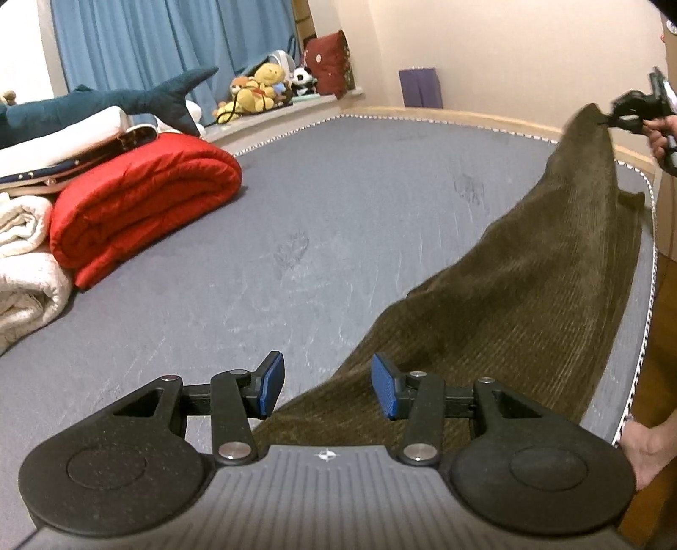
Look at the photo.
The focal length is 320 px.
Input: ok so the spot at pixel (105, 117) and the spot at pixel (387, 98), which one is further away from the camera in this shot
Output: the spot at pixel (387, 98)
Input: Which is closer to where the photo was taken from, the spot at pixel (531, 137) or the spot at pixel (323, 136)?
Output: the spot at pixel (531, 137)
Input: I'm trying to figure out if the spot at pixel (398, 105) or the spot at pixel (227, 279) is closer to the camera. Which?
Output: the spot at pixel (227, 279)
